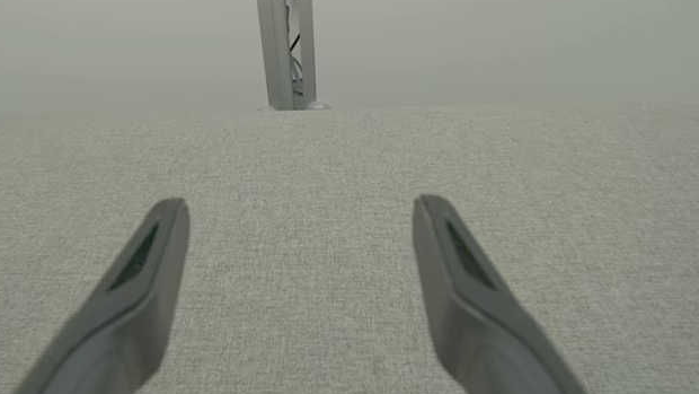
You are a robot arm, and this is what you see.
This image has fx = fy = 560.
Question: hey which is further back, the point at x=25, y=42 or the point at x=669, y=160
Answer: point at x=25, y=42

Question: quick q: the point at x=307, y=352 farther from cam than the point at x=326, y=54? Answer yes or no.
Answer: no

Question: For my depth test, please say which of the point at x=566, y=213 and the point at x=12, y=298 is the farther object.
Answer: point at x=566, y=213

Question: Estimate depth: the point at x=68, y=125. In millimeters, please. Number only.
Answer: 436

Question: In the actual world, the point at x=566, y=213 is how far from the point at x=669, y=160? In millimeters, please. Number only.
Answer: 107

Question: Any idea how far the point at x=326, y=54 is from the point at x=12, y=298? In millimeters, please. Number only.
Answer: 516

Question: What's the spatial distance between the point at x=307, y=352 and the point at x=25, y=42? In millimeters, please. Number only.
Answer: 639

